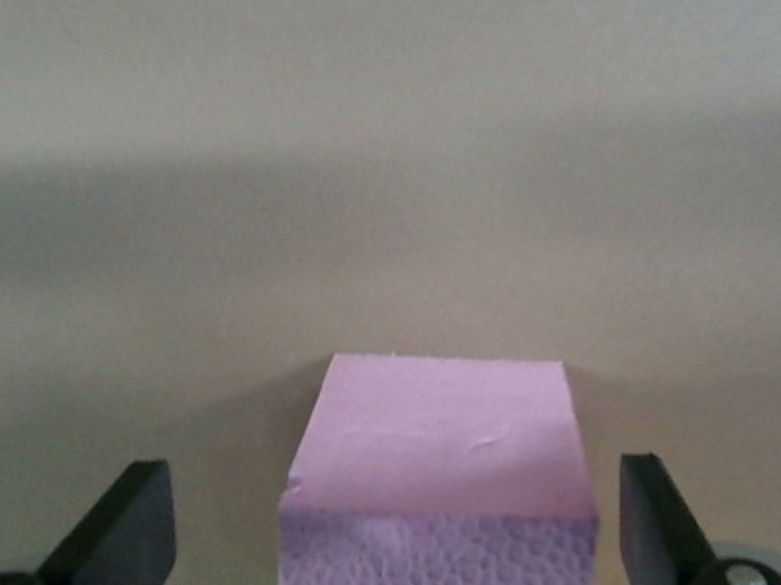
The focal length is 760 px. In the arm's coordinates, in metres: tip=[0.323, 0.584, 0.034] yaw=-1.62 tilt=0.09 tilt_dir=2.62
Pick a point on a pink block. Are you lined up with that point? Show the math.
Pink block: at (436, 483)
Spot straight below the gripper: (400, 466)
Error right in the image ≈ 0.009 m
Error up in the image ≈ 0.006 m, ignoring height (the point only appears below the landing spot because of the viewpoint)
Image right, in the arm's axes = (cos(yaw), sin(yaw)) = (cos(-1.62), sin(-1.62)) = (-0.049, -0.999)
Image up, in the arm's axes = (-sin(yaw), cos(yaw)) = (0.999, -0.049)
Move = error right × image right + error up × image up = 0.009 × (-0.049, -0.999) + 0.006 × (0.999, -0.049) = (0.006, -0.009) m
Target = tip + move = (0.323, 0.584) + (0.006, -0.009) = (0.329, 0.575) m
Length of the move = √(0.006² + (-0.009)²) = 0.011 m
Lined up (within 0.02 m)? 0.011 < 0.02, so yes
